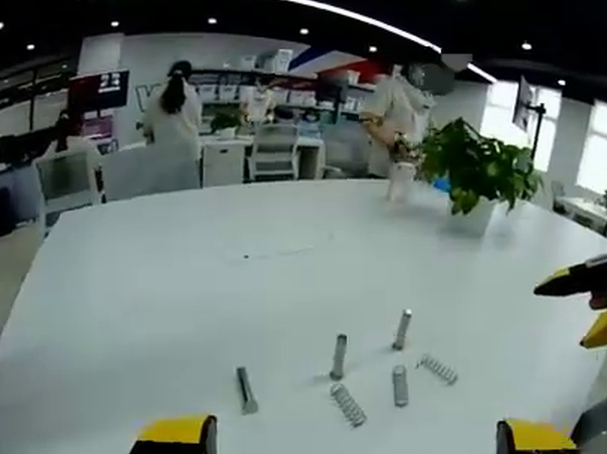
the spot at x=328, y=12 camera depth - 4.689m
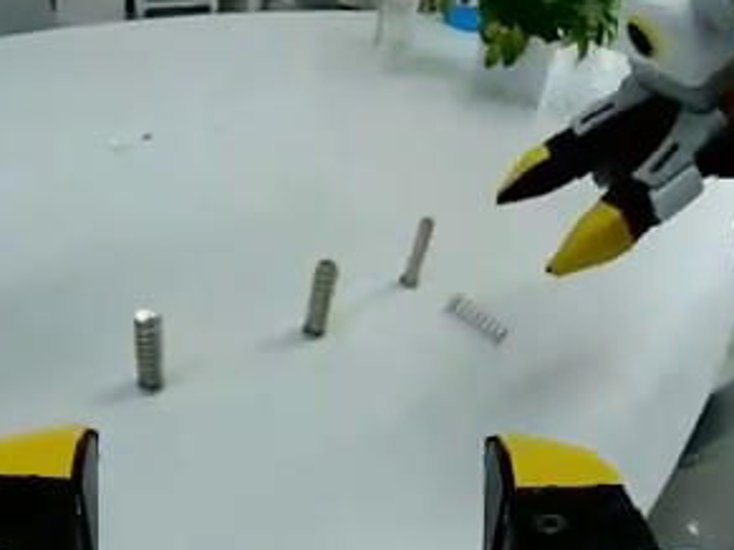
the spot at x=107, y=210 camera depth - 0.425m
